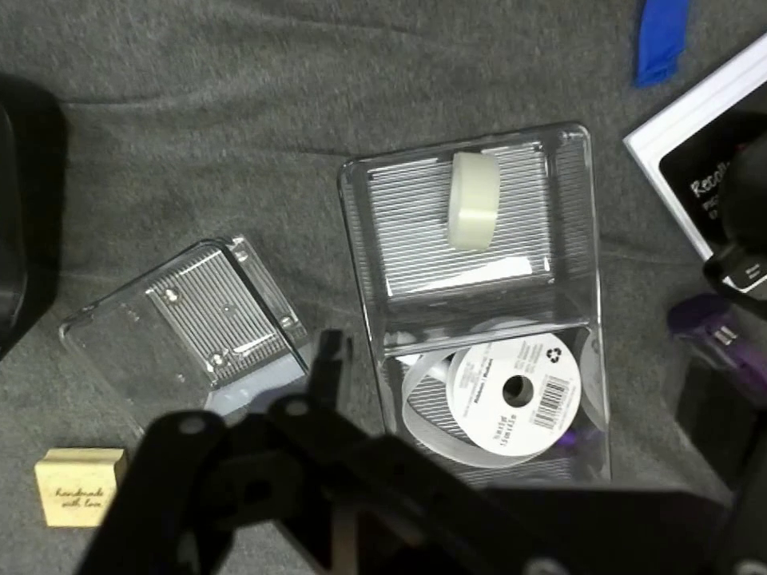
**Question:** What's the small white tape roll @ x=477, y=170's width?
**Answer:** Somewhere near 2.7 centimeters.

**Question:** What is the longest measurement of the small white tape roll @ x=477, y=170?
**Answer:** Around 5.3 centimeters, longest side.

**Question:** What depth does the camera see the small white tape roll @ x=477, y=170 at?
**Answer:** It's 30.7 centimeters away.

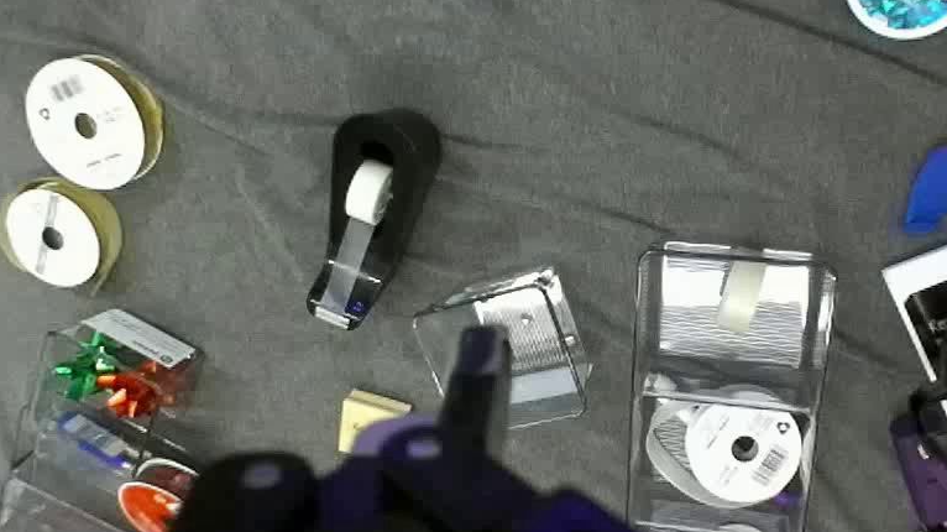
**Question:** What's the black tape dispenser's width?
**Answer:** Somewhere near 6.0 centimeters.

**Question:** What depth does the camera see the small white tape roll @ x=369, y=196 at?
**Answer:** It's 62.1 centimeters away.

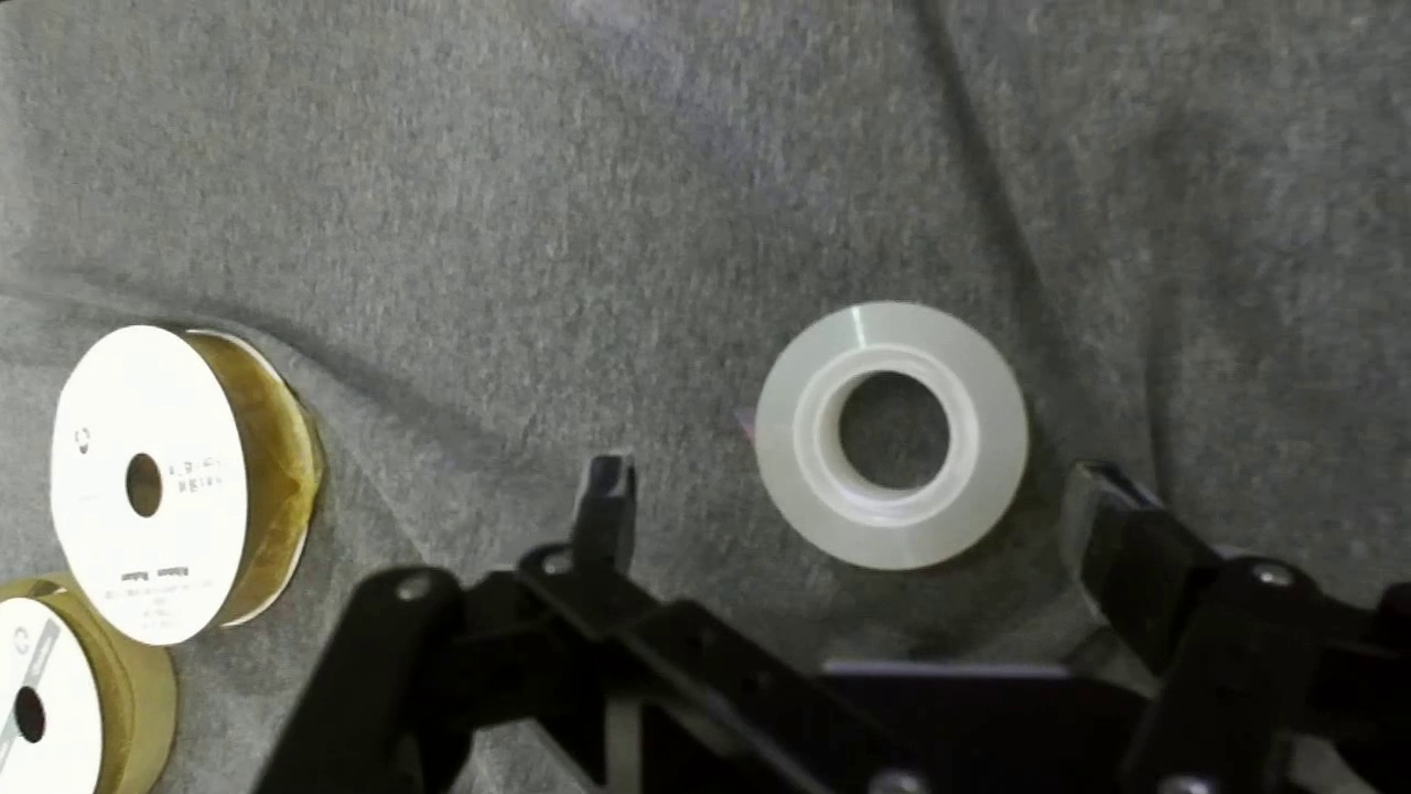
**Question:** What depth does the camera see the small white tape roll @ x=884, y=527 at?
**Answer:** It's 18.2 centimeters away.

